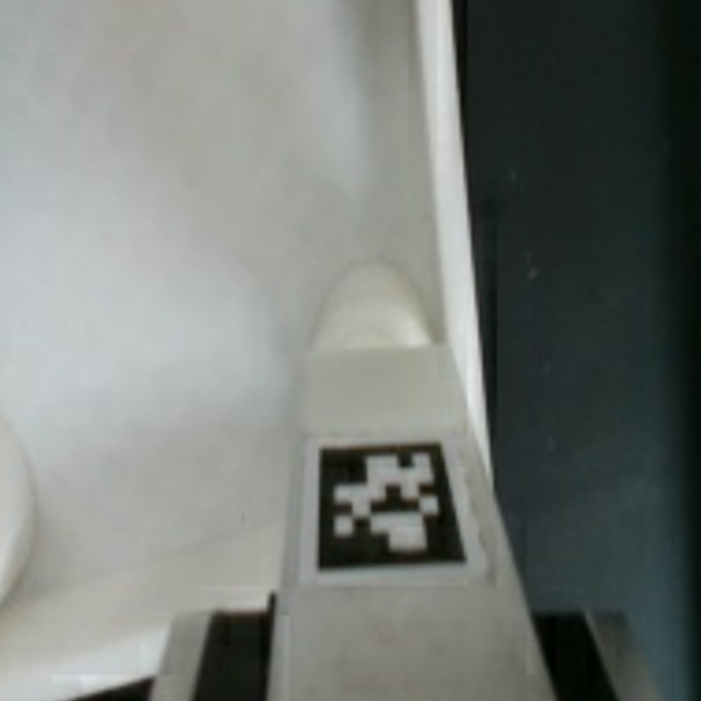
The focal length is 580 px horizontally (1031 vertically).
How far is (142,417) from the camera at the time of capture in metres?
0.163

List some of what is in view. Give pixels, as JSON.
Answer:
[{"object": "leg", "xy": [387, 491]}]

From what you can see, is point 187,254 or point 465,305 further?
point 187,254

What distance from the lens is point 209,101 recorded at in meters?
0.150

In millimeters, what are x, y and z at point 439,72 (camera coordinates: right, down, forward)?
(18, -32, 120)

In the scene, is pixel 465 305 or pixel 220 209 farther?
pixel 220 209

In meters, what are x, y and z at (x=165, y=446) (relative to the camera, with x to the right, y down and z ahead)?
(-0.052, 0.015, 0.164)

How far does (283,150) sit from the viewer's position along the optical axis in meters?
0.151

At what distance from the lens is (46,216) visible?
6.14 inches

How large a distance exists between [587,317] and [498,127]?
0.037m

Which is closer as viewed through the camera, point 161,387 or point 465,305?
point 465,305

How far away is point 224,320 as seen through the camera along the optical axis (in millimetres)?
158

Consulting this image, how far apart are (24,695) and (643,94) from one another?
6.96 inches

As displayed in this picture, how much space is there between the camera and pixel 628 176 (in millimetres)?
150

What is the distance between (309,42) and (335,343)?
0.043m

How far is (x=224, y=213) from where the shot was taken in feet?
0.504

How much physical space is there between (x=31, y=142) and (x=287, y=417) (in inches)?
3.05

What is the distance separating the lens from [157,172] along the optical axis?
0.153m
